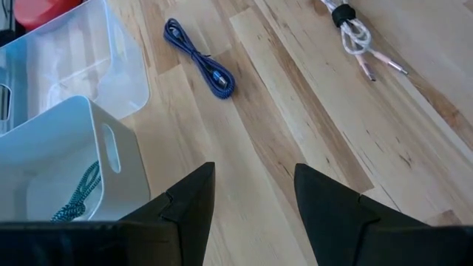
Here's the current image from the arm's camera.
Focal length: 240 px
Is the fingertip distance to the white bin at (75, 136) shorter than 43 centimeters?
A. Yes
B. No
A. Yes
